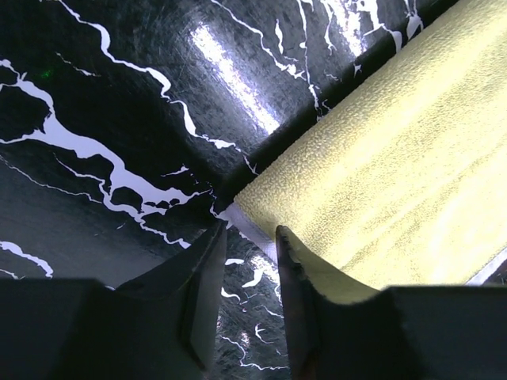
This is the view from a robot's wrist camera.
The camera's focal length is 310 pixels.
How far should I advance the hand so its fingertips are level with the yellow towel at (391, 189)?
For the fingertips to be even with the yellow towel at (391, 189), the arm must advance 3.1 cm.
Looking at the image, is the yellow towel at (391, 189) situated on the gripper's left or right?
To reach the yellow towel at (391, 189), the hand has to go right.
